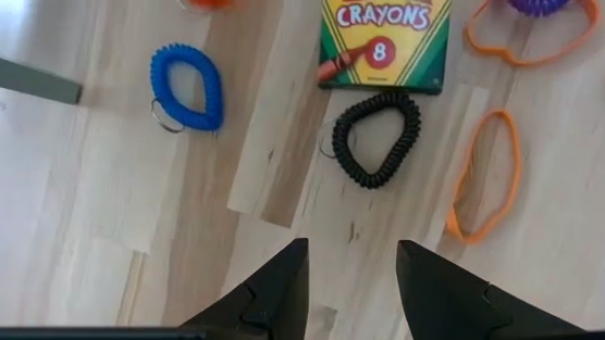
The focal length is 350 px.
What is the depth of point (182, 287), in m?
0.23
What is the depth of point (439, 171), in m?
0.21
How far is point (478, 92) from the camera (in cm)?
20.1
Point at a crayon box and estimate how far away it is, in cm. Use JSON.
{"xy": [383, 53], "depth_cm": 19.7}
